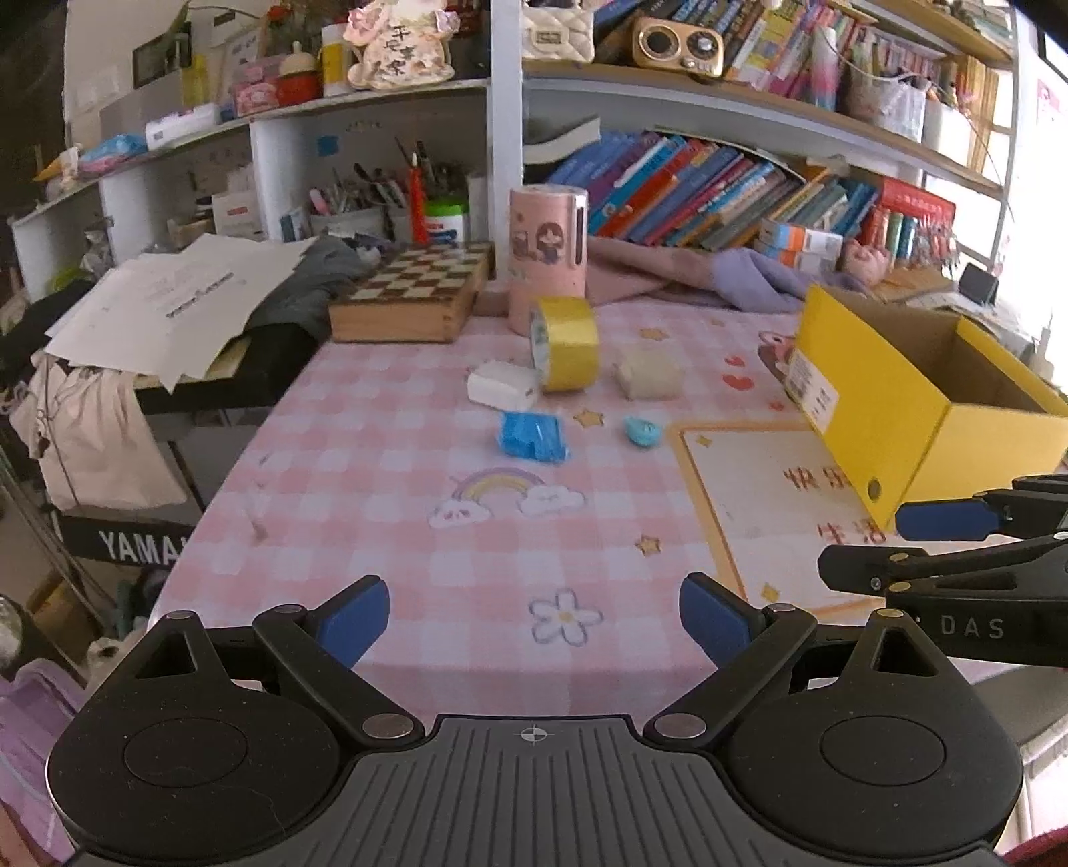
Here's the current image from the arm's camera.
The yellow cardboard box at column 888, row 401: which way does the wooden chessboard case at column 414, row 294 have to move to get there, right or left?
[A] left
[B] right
[B]
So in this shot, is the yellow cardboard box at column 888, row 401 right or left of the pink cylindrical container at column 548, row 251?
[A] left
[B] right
[B]
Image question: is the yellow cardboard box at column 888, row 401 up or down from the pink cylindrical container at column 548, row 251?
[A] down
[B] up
[A]
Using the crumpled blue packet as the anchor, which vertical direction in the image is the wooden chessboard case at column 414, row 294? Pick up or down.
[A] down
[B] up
[B]
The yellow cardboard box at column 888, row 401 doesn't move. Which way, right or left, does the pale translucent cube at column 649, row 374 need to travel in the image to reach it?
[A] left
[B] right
[B]
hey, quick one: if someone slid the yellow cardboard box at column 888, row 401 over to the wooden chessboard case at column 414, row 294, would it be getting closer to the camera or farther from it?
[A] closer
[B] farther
[B]
